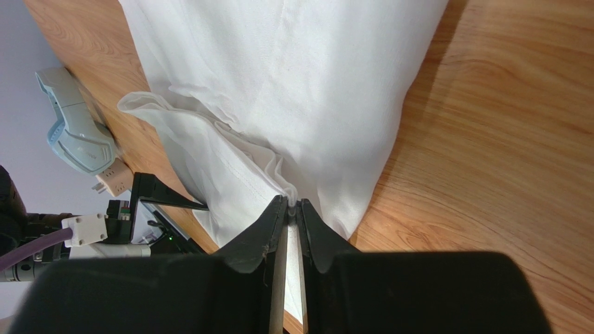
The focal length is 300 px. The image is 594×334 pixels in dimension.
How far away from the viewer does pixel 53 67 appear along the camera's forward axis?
600 millimetres

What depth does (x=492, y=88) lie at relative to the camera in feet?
0.302

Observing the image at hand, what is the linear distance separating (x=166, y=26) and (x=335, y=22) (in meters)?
0.137

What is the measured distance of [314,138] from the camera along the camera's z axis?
0.151 m

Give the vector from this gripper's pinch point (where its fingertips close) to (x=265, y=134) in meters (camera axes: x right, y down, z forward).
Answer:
(-0.016, -0.036, 0.028)

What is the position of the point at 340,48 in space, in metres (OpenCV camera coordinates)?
(0.018, -0.045, 0.114)

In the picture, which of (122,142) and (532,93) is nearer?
(532,93)

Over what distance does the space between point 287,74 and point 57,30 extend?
0.481 m

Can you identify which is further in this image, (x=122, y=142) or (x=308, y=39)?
(x=122, y=142)

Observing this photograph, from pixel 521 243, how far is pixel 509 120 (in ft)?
0.169

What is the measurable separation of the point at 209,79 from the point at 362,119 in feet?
0.369

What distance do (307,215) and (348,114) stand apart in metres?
0.048

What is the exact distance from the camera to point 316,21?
0.116m

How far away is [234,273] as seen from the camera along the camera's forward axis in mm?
42

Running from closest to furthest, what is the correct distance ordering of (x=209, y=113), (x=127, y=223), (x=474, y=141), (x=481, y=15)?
(x=481, y=15) < (x=474, y=141) < (x=209, y=113) < (x=127, y=223)

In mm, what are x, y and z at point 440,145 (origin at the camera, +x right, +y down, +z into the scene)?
(57, -8, 114)

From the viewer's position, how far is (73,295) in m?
0.032

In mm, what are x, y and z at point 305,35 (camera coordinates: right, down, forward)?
(5, -54, 124)

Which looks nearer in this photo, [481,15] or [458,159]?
[481,15]

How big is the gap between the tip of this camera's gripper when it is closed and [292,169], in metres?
0.033

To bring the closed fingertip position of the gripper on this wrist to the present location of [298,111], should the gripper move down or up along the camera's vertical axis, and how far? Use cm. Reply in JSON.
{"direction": "up", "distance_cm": 4.4}

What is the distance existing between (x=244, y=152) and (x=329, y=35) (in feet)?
0.359

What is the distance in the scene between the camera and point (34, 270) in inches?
9.30

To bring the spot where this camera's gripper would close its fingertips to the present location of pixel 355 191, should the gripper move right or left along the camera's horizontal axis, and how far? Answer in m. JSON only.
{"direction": "right", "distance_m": 0.033}

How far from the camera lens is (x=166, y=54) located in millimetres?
216

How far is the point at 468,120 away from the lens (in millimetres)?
102

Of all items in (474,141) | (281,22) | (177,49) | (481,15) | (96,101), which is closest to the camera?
(481,15)
